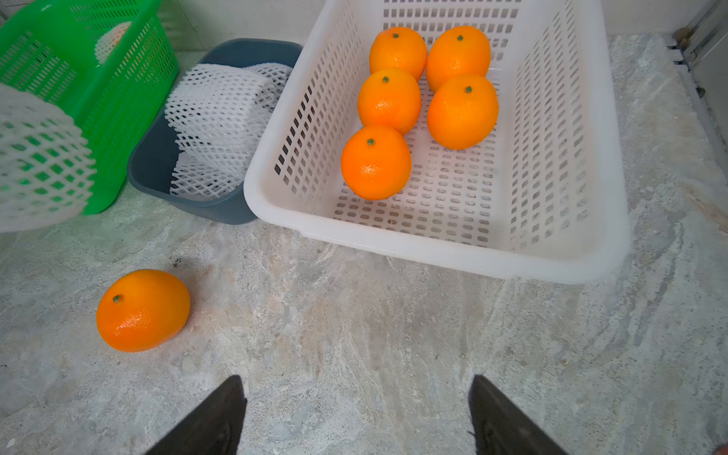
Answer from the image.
Is the orange at (142,311) too far for the gripper's fingertips, given they can travel 300 millimetres at most?
No
Taking the blue bin at (152,160) as the starting point, is the orange at (142,311) up or down in the frame?
Down
In the wrist camera's frame, what's the left/right, up/down and forward/back translation from the white basket at (524,200) to the blue bin at (152,160)? No need to be exact.
Left 412 millimetres, up 56 millimetres, forward 67 millimetres
